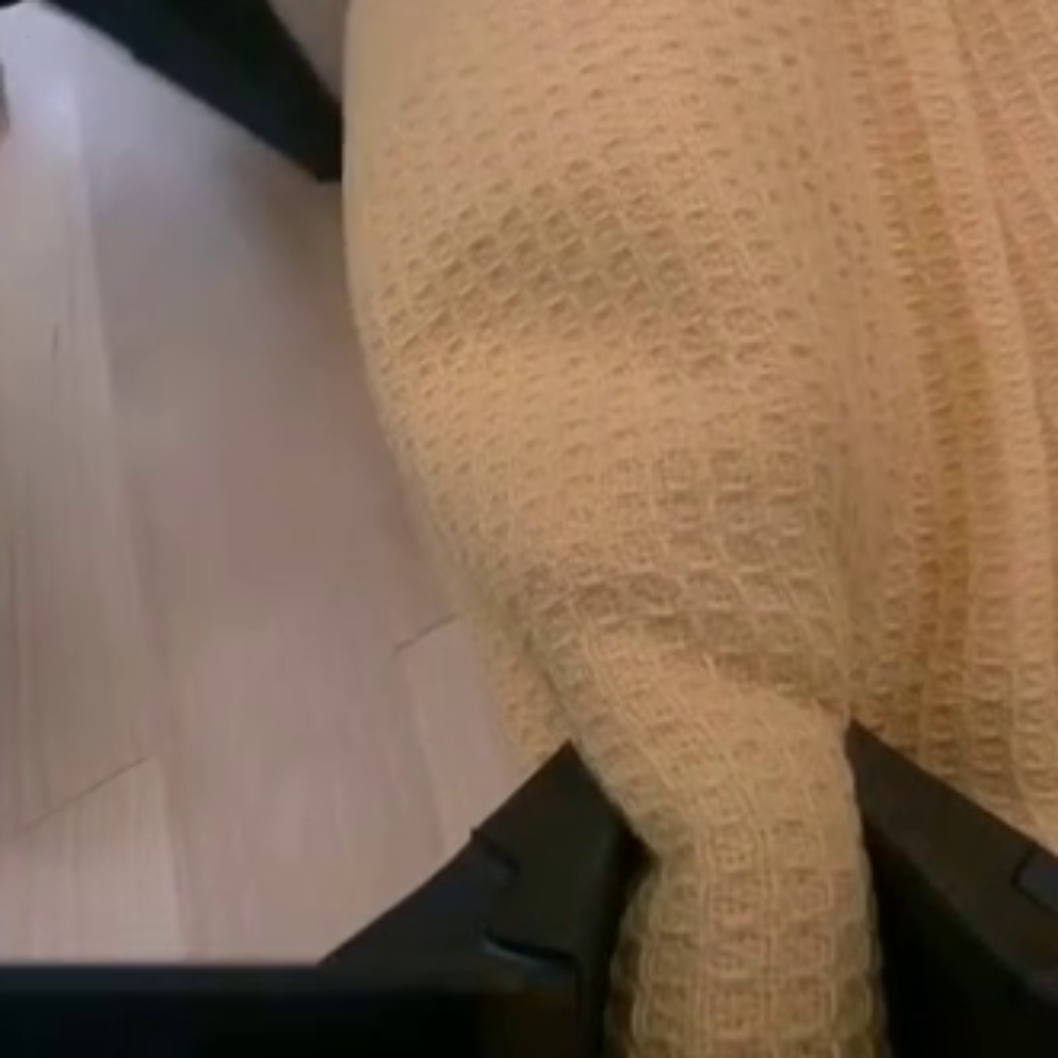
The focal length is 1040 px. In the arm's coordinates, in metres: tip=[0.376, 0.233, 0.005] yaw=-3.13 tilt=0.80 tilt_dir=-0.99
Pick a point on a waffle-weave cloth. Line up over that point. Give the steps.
Waffle-weave cloth: at (733, 851)
Going straight down, the gripper lands at: (727, 748)
Gap right in the picture ≈ 0.011 m
Gap up in the picture ≈ -0.012 m
Picture right, in the arm's axes = (cos(yaw), sin(yaw)) = (cos(-3.13), sin(-3.13)) = (-1.000, -0.012)
Picture up, in the arm's axes = (-sin(yaw), cos(yaw)) = (0.012, -1.000)
Move = gap right × picture right + gap up × picture up = 0.011 × (-1.000, -0.012) + (-0.012) × (0.012, -1.000) = (-0.011, 0.012) m
Goal = tip + move = (0.376, 0.233) + (-0.011, 0.012) = (0.365, 0.245) m
Length of the move = √((-0.011)² + 0.012²) = 0.016 m
Lined up before moving (within 0.02 m)? 0.016 < 0.02, so yes
